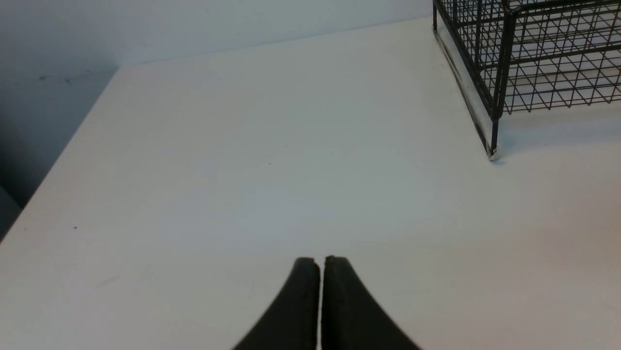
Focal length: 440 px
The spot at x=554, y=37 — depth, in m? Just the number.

0.446

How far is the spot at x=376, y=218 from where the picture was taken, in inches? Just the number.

12.8

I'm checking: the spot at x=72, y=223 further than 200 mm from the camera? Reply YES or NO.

YES

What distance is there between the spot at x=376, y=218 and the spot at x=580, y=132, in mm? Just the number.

182

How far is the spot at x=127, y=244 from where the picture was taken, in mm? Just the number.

349

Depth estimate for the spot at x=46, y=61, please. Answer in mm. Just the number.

600

